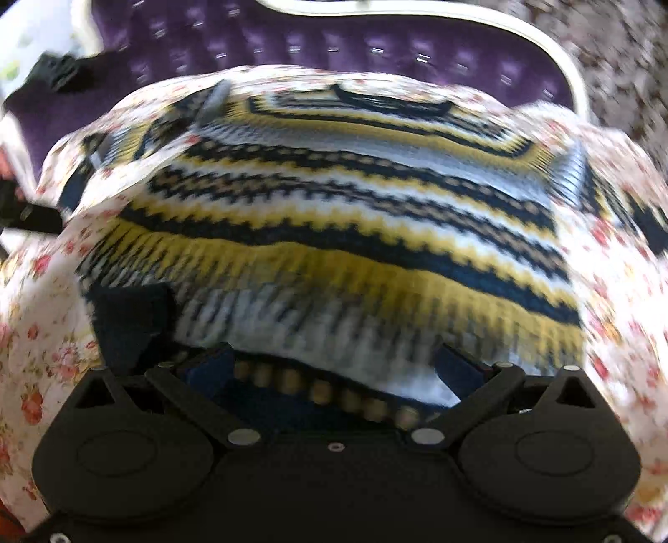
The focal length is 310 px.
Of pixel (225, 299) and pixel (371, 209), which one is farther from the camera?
pixel (371, 209)
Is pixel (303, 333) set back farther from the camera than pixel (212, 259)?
no
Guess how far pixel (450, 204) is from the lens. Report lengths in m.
0.229
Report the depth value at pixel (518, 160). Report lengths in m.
0.295
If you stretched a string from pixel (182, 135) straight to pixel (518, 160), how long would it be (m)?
0.413
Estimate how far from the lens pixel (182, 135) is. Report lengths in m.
0.339
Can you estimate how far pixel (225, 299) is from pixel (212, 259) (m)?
0.038
